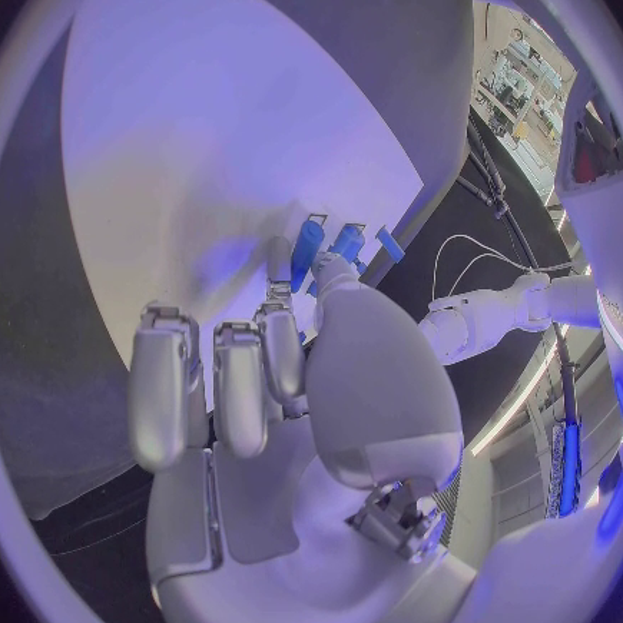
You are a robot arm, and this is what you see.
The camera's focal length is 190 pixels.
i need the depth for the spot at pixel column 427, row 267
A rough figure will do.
Depth: 0.66 m.
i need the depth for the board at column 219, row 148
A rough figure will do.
Depth: 0.06 m.
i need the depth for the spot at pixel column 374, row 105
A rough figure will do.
Depth: 0.09 m.
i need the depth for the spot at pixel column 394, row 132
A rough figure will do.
Depth: 0.12 m.
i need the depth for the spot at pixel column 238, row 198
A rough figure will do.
Depth: 0.08 m.
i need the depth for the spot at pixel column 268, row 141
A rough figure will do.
Depth: 0.07 m.
